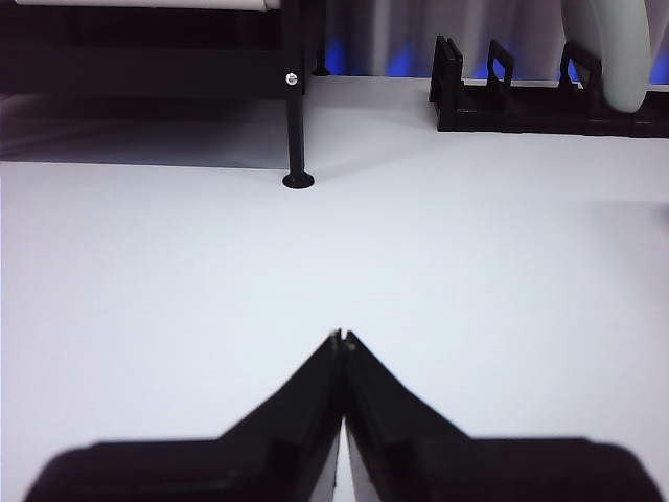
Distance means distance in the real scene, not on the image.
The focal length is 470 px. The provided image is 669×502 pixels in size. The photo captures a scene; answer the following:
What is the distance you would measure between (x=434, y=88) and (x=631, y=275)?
0.36m

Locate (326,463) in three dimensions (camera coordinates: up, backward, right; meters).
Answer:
(-0.045, -0.100, -0.003)

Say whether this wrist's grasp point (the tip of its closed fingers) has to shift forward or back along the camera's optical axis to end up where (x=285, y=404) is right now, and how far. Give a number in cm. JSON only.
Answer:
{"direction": "back", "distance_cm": 4.3}

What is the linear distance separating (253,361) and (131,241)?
0.15m

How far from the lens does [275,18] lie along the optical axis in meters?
0.36

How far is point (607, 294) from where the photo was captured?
1.014ft

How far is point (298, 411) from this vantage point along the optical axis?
0.285 ft

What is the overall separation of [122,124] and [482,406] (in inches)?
18.84

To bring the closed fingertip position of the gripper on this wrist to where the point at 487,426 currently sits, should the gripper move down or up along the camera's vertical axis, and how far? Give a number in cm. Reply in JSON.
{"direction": "down", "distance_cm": 5.7}

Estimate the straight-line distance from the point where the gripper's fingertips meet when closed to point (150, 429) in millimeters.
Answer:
142

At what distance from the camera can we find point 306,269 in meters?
0.33

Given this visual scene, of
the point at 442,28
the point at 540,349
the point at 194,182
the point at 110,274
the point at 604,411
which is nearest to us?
the point at 604,411

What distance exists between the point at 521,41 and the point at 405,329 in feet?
1.93

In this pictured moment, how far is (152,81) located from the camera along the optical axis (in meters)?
0.35

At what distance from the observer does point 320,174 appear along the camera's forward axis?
44.1 centimetres

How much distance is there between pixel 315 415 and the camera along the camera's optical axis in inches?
3.38

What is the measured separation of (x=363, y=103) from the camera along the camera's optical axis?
1.986 ft

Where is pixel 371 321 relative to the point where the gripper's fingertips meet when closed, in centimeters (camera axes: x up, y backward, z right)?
(-1.5, -15.3, 1.8)

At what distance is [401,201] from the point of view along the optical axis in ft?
1.32

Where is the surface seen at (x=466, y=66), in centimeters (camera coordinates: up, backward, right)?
(28.0, -72.1, 18.8)

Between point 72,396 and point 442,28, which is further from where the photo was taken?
point 442,28

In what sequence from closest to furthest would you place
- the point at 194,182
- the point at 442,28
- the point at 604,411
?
the point at 604,411
the point at 194,182
the point at 442,28

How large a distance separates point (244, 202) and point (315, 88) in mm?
317

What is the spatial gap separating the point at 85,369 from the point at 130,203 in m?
0.18

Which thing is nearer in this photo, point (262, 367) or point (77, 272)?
point (262, 367)

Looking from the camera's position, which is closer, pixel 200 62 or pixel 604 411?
pixel 604 411

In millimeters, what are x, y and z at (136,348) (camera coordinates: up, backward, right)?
(-54, -266, -115)
